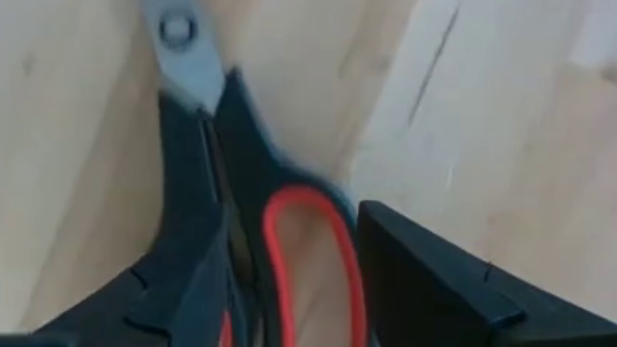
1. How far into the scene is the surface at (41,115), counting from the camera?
approx. 14.1 cm
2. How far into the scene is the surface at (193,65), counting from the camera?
approx. 13.9 cm
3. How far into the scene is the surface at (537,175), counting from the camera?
approx. 15.2 cm
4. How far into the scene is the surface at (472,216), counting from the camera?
approx. 15.0 cm
